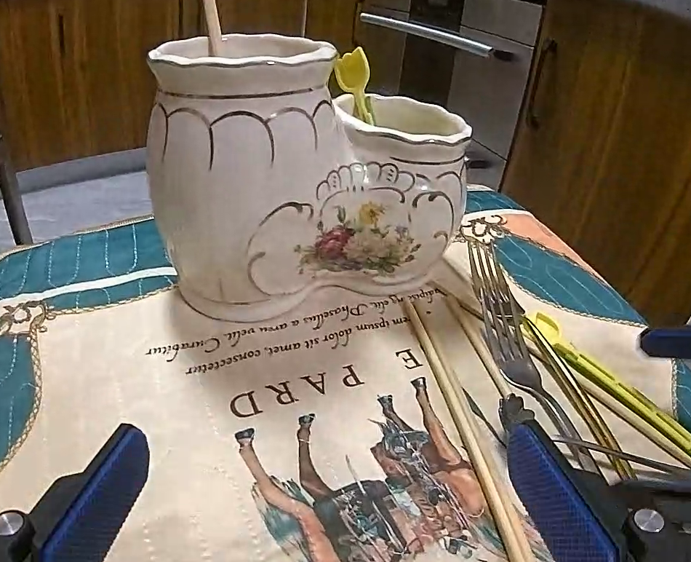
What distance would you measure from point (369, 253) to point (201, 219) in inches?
3.52

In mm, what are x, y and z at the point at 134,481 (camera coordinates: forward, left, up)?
(95, 53, -50)

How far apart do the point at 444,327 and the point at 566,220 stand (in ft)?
1.630

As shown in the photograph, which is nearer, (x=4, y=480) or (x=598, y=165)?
(x=4, y=480)

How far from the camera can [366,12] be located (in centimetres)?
102.9

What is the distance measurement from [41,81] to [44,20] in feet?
0.704

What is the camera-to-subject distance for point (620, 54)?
0.468 metres

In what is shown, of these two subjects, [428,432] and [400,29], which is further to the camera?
[400,29]

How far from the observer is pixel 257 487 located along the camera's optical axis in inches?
6.12

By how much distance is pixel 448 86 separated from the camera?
82.3 cm

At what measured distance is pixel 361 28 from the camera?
3.518ft

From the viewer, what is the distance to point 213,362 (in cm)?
20.3

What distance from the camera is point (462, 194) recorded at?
23.4cm

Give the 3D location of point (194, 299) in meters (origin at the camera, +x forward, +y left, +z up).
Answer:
(0.227, 0.079, -0.009)

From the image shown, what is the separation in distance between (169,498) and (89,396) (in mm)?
65

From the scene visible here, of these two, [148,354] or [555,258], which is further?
[555,258]

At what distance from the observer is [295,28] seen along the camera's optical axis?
4.618ft

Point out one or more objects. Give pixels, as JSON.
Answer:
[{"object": "wooden chopstick", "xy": [208, 0]}]
